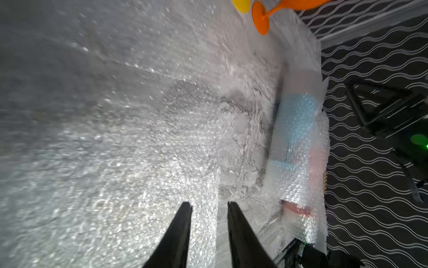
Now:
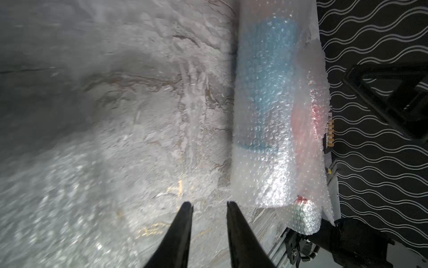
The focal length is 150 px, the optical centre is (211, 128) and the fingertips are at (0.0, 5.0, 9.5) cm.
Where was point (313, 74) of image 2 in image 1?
[322, 130]
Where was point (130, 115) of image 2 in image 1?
[230, 121]
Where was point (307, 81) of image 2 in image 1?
[319, 133]
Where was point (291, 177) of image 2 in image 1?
[306, 187]
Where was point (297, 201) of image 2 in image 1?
[303, 213]
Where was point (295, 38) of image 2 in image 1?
[315, 108]
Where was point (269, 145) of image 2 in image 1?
[296, 161]
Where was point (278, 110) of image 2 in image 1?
[303, 142]
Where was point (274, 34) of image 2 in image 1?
[305, 102]
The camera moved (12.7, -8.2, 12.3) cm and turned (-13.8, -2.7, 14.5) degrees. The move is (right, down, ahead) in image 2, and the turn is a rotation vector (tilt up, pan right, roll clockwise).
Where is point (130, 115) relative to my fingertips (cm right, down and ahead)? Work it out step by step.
Match in image 1: (230, 121)
Lens distortion: small
Without the rotation = (230, 121) rotated by (13.8, 2.7, -14.5) degrees = (231, 78)
Parallax in x = 231 - 130 = 101 px
Pixels from centre = 231 - 211 = 20 px
Depth = (focal length * move right - pixels from centre * move ahead) / parallax = (150 * 12.7 - 20 * 12.3) / 101 = (1905 - 246) / 101 = 1659 / 101 = 16.4 cm
Right of the camera = (x - centre x) * depth / focal length = (130 - 211) * 16.4 / 150 = -8.9 cm
Down from the camera = (y - centre y) * depth / focal length = (115 - 128) * 16.4 / 150 = -1.4 cm
Offset = (right, down, depth) - fingertips = (-8.9, -1.4, 16.4) - (0.0, 5.0, 9.5) = (-8.9, -6.4, 6.9) cm
Between the fingers? no
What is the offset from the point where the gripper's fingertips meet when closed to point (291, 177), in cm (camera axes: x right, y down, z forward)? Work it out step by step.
Match in image 1: (306, 187)
Lens distortion: small
Without the rotation = (306, 187) rotated by (13.8, 2.7, -14.5) degrees = (319, 124)
Parallax in y = 124 - 177 = -53 px
Pixels from centre = 124 - 128 = -4 px
Depth = (focal length * move down - pixels from centre * move ahead) / parallax = (150 * (-8.2) - (-4) * 12.3) / (-53) = (-1230 - (-49.2)) / (-53) = -1180.8 / (-53) = 22.3 cm
Right of the camera ~ 12.0 cm
Down from the camera ~ 6.8 cm
Offset = (right, down, depth) - fingertips = (12.0, 6.8, 22.3) - (0.0, 5.0, 9.5) = (12.0, 1.8, 12.8) cm
Between the fingers? no
